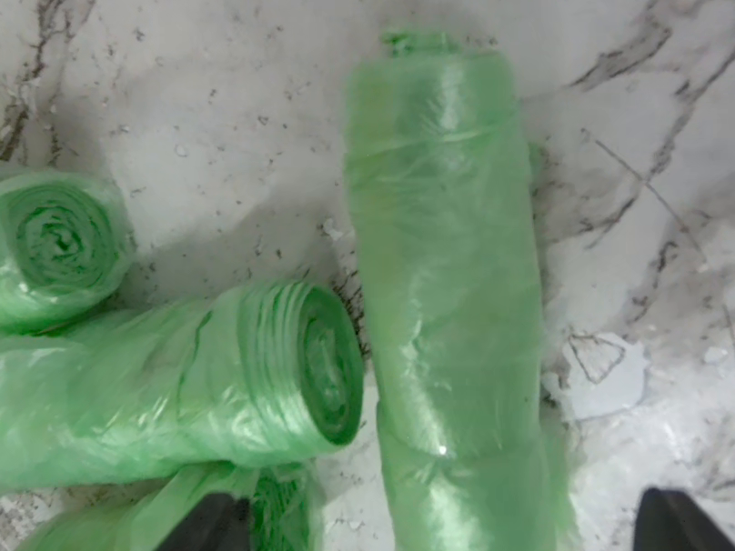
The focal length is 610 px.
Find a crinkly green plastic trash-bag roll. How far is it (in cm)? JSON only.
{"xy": [437, 164], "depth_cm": 11.3}
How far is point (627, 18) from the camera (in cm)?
12.8
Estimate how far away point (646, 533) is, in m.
0.093
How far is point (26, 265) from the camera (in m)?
0.157
